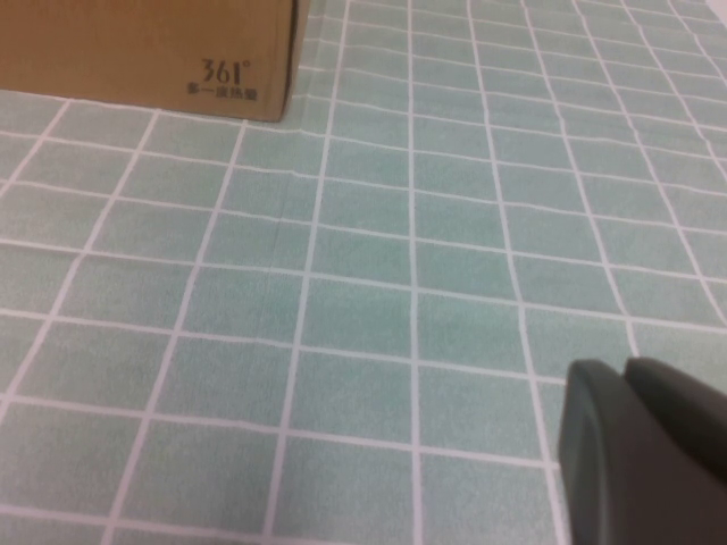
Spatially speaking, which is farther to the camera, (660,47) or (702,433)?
(660,47)

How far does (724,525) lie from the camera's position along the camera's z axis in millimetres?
68

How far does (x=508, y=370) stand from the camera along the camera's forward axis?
11.01 inches

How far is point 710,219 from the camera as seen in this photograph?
374 millimetres

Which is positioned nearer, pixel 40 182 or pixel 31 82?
pixel 40 182

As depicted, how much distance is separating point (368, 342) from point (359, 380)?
0.021 metres

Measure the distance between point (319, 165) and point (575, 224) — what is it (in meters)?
0.136

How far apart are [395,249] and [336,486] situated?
12.8 cm

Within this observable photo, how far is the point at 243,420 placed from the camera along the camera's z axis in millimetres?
247

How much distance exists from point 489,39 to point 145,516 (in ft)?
1.355

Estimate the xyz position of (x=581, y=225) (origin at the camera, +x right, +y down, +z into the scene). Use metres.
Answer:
(0.113, -0.032, 0.356)

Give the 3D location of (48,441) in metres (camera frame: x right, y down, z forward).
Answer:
(-0.104, 0.051, 0.232)

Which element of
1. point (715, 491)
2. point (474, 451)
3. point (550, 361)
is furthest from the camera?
point (550, 361)

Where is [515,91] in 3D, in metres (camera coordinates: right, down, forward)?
(0.100, -0.128, 0.451)

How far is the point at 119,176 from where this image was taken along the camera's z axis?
0.337 meters

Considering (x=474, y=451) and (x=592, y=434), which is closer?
(x=592, y=434)

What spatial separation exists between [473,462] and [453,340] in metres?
0.058

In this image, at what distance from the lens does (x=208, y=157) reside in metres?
0.358

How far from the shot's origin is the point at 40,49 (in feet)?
1.200

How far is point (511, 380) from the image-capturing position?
0.276 m

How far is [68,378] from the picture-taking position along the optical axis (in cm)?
25.0

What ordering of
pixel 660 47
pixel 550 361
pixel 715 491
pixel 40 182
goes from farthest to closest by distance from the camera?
1. pixel 660 47
2. pixel 40 182
3. pixel 550 361
4. pixel 715 491

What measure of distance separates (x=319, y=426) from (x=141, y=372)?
69mm
